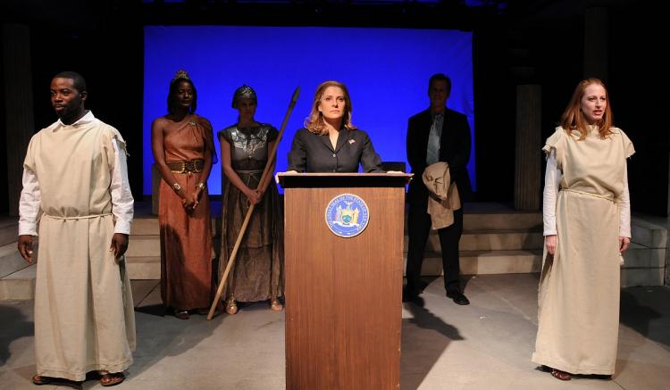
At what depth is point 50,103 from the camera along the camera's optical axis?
7168 mm

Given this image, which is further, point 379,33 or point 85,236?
point 379,33

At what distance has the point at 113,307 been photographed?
3.02 m

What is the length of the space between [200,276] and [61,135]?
1602mm

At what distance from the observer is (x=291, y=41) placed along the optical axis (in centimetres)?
759

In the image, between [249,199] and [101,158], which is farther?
[249,199]

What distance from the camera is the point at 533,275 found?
17.7ft

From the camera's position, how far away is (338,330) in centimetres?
252

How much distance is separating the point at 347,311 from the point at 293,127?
17.4 ft

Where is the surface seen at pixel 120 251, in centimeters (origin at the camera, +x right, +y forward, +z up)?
(-111, 300, -29)

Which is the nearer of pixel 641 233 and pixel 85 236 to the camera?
pixel 85 236

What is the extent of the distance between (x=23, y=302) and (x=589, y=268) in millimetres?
4055

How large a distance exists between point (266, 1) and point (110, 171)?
4944 mm

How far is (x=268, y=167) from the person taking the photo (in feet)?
13.7

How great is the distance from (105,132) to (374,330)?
1693mm

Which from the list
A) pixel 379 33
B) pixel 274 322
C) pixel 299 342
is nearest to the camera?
pixel 299 342

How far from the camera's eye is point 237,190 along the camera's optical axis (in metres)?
4.32

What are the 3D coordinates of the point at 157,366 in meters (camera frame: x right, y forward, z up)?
(-1.00, 3.29, -0.97)

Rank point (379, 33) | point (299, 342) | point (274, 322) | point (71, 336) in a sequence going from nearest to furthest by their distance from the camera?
point (299, 342) → point (71, 336) → point (274, 322) → point (379, 33)

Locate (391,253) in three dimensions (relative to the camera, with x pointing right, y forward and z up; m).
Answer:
(0.24, 2.50, -0.25)

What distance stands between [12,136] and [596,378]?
6.13m

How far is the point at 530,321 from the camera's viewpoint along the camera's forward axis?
4.07 metres

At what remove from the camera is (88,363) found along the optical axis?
3027 mm
